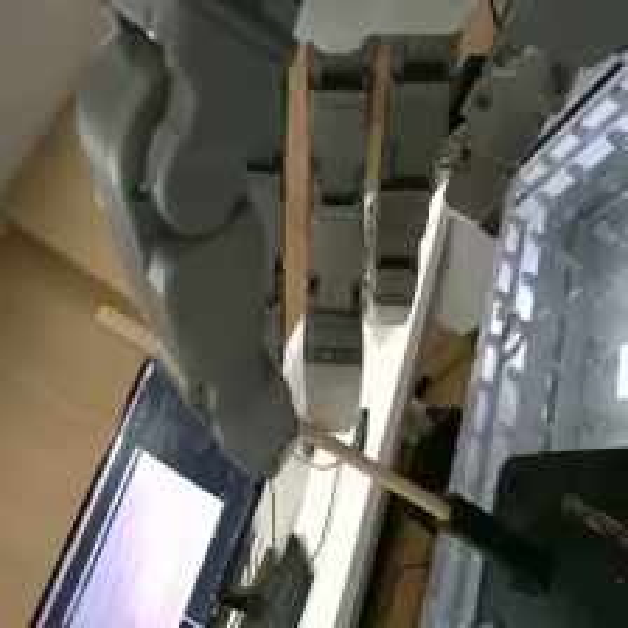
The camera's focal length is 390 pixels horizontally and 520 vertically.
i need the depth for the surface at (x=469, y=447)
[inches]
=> Roughly 9.2 inches.
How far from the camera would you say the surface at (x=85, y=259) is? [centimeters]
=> Approximately 231.7 centimeters.
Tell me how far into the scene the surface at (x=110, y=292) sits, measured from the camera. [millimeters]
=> It's 2443 millimeters away.
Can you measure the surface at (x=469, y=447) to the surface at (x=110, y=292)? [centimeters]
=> 263.0 centimeters
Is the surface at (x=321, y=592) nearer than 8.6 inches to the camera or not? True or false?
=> False.
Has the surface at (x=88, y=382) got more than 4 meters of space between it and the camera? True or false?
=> False.
